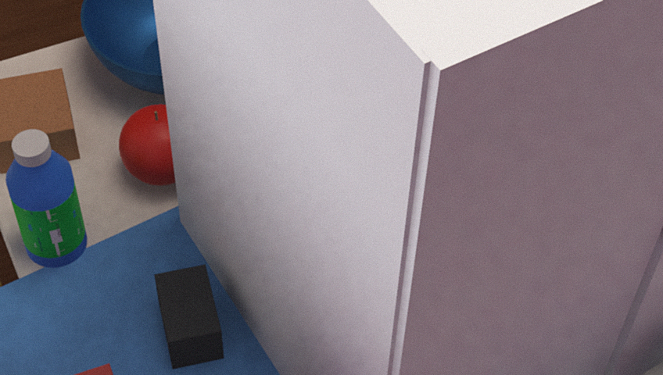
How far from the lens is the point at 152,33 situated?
1.249 m

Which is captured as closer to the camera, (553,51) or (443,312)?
(553,51)

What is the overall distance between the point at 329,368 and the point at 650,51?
35.6cm

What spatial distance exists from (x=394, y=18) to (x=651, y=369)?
56.8 centimetres

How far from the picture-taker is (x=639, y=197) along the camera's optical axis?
75.9 centimetres

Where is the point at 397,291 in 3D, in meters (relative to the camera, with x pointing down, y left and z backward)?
(0.060, -0.038, -0.689)

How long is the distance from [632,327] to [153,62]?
22.46 inches

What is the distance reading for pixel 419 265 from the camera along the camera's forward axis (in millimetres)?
663

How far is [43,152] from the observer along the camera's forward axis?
97.2 cm

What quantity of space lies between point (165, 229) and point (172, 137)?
12.5 centimetres

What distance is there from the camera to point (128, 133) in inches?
42.88

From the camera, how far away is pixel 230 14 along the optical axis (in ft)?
2.463

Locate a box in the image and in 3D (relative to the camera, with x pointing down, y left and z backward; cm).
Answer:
(189, 316), at (10.7, 11.7, -98.6)

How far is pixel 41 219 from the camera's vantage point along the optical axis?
3.322 ft

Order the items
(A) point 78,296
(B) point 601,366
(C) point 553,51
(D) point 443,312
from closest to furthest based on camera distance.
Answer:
(C) point 553,51, (D) point 443,312, (B) point 601,366, (A) point 78,296

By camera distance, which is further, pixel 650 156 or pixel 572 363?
pixel 572 363

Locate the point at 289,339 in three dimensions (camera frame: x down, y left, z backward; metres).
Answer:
(0.119, 0.033, -0.934)

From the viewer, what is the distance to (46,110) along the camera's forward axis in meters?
1.125
